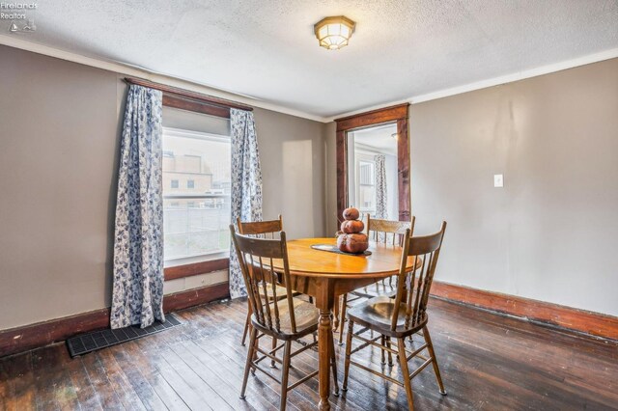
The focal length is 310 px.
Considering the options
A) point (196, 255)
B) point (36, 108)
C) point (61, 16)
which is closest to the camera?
point (61, 16)

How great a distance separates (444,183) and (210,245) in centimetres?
279

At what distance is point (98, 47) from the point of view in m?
2.43

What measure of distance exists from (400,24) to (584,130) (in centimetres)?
196

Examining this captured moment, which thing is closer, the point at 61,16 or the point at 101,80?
the point at 61,16

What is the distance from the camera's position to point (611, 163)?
257 centimetres

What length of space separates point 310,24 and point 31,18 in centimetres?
186

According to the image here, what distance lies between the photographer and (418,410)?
1679 mm

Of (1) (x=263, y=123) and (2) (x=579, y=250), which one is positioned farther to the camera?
(1) (x=263, y=123)

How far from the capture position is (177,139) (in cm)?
327

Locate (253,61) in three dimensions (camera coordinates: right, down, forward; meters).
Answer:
(-0.49, -1.27, 2.69)

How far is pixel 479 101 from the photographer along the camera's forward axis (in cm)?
325

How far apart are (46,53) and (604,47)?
4485 millimetres

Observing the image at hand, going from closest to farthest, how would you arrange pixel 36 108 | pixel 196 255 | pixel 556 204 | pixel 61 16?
1. pixel 61 16
2. pixel 36 108
3. pixel 556 204
4. pixel 196 255

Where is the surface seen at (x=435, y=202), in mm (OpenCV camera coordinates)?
(1489, -40, 3590)

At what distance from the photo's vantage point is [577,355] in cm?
225

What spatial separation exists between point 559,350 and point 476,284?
3.33ft

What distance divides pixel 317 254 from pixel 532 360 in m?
1.72

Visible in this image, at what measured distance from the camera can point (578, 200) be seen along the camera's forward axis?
2.72m

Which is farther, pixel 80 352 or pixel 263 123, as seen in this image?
pixel 263 123

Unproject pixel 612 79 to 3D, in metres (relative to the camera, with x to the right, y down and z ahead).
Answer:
(2.54, -1.05, 2.56)

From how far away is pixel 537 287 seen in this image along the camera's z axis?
9.61 feet

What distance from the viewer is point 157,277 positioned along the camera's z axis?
2947mm
